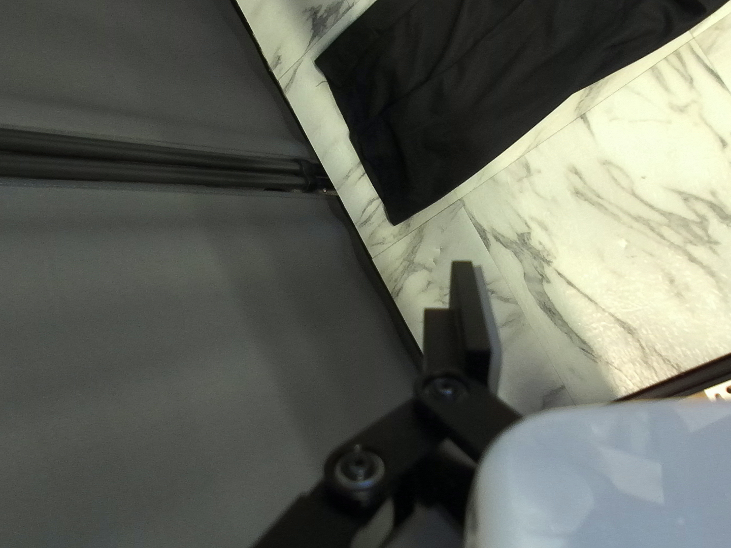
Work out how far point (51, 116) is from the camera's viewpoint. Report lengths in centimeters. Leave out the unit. 54.1
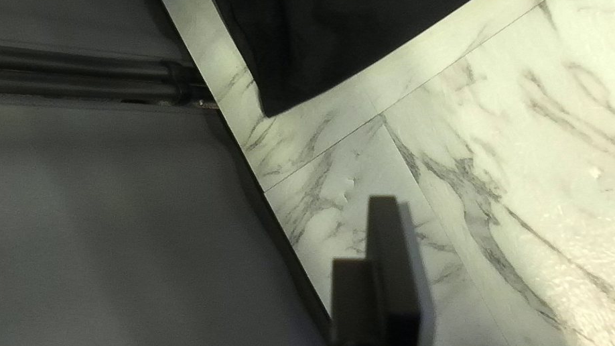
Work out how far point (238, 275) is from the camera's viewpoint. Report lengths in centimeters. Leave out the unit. 71.7
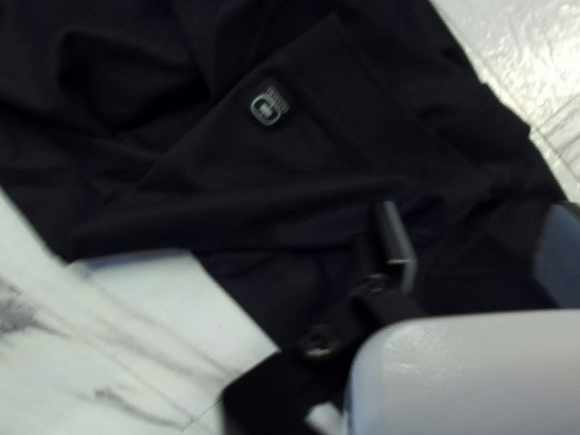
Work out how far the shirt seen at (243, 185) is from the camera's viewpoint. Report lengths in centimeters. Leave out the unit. 23.1
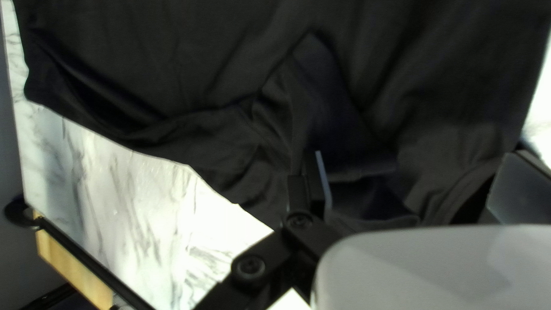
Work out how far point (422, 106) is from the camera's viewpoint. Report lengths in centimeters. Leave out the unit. 23.5
